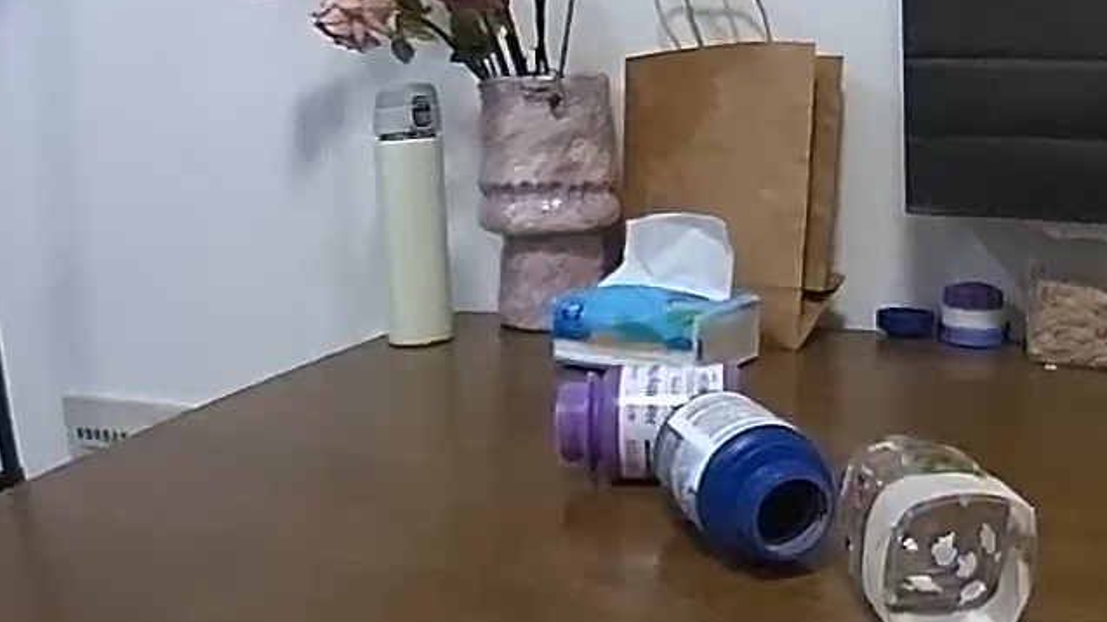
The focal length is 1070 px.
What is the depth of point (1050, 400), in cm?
74.5
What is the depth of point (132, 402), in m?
1.381
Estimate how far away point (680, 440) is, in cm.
50.3
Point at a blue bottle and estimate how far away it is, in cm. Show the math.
Location: (742, 473)
Edges: (697, 531), (799, 429)
Span in the image = √((799 − 697)² + (531 − 429)²) = 144 px
Actual span ≈ 6.4 cm
Distance = focal length × actual span / span in the image = 1070 × 6.4 / 144 = 47.6 cm
